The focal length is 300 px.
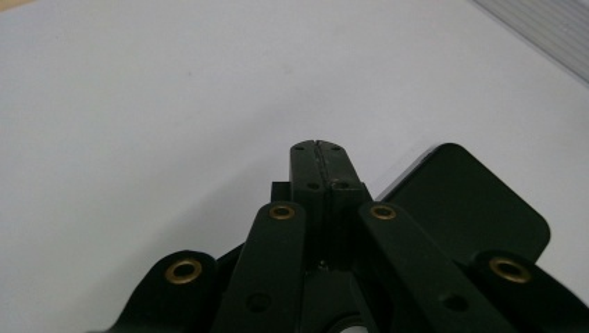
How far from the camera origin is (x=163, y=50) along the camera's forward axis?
196 mm

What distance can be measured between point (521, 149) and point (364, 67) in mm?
118

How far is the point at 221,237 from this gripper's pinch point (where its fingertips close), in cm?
6.6

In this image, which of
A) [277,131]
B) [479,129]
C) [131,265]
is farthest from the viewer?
[479,129]

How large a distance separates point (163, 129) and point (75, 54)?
0.08m

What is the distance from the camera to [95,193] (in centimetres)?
15.3

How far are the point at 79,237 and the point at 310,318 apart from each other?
4.54 inches

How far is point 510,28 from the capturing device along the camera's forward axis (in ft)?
0.82

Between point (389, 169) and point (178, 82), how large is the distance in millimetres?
140

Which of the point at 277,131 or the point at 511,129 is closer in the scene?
the point at 277,131

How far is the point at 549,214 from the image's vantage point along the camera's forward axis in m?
0.18

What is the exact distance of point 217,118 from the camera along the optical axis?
18.0 cm

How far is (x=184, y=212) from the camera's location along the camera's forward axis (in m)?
0.15

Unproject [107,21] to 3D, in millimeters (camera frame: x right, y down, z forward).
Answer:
(-125, -97, 200)

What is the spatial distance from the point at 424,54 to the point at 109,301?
24.8 cm

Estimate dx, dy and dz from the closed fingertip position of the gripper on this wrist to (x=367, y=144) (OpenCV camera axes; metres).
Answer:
(0.035, -0.021, 0.072)

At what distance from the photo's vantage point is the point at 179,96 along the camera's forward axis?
7.20 inches

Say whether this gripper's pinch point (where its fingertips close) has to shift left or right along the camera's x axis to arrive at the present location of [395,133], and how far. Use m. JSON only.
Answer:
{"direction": "right", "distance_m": 0.054}

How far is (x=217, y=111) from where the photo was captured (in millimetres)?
182

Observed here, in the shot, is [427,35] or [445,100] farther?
[427,35]

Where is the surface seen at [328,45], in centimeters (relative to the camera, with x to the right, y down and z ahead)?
(2.4, -8.8, 21.7)

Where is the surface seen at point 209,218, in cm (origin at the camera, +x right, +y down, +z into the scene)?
(-4.4, 2.7, 15.5)

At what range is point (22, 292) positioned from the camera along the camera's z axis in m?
0.13

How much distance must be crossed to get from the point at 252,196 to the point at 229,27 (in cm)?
12.7

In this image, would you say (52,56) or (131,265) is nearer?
(131,265)

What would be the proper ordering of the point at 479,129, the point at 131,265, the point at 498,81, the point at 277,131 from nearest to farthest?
the point at 131,265 < the point at 277,131 < the point at 479,129 < the point at 498,81

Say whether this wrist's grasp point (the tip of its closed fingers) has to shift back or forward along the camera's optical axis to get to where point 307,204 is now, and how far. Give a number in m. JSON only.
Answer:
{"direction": "back", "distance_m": 0.033}
